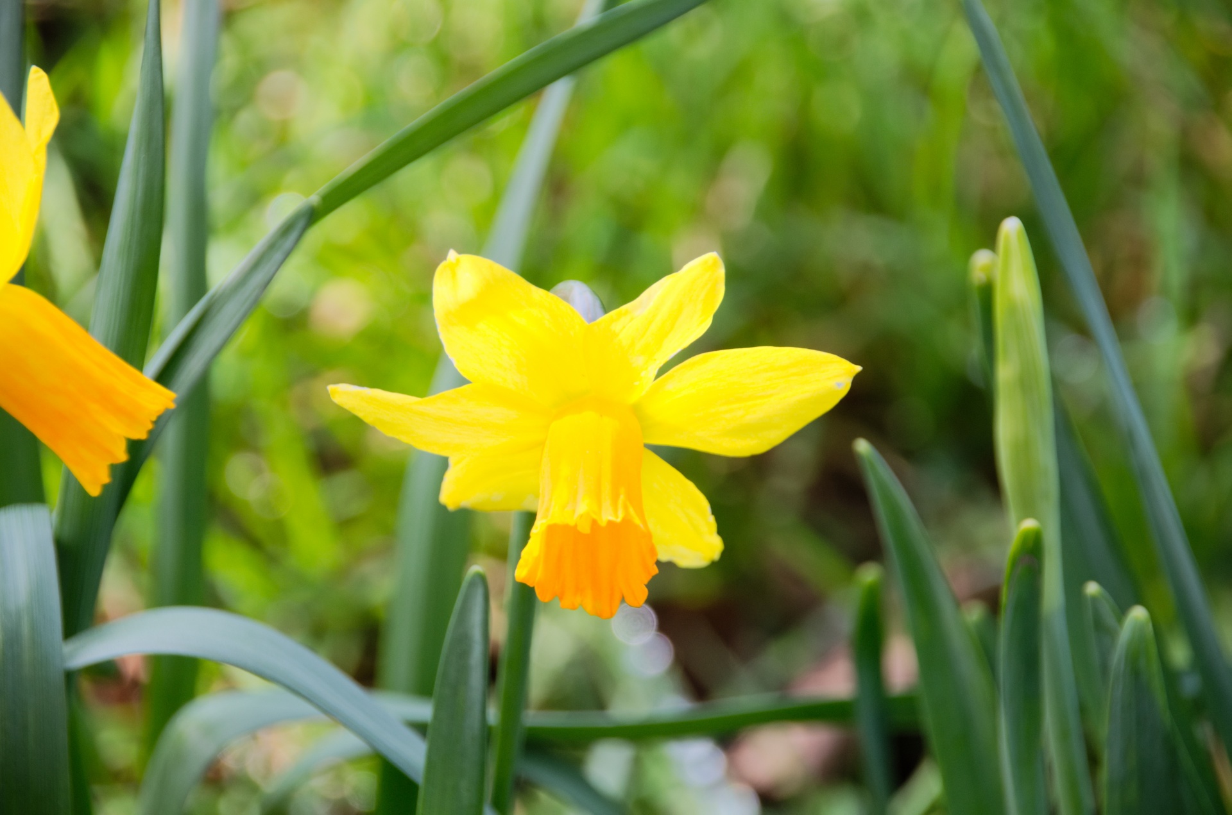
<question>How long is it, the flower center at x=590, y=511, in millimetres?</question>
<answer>26mm</answer>
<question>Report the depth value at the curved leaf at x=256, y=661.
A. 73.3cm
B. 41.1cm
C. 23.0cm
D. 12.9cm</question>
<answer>D</answer>
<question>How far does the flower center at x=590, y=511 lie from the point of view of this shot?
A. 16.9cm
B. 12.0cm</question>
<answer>B</answer>
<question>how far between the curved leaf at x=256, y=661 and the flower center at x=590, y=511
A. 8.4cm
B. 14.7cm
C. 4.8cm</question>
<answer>C</answer>
